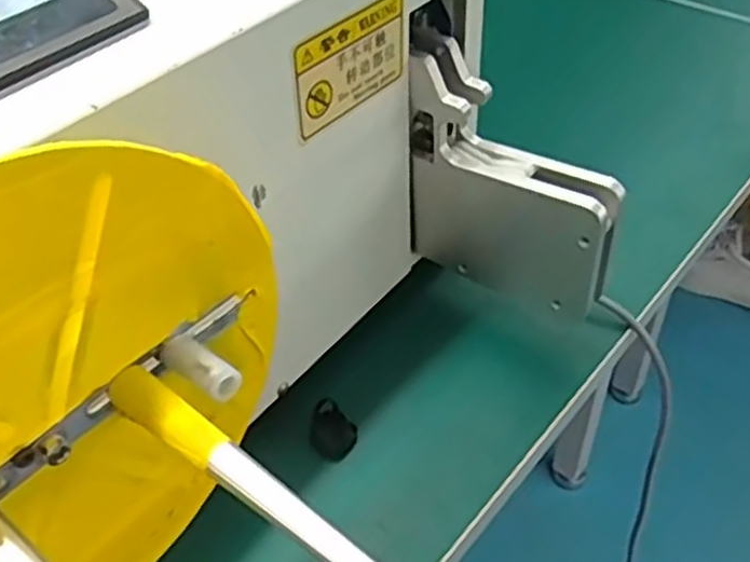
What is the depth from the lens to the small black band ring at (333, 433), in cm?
45.0
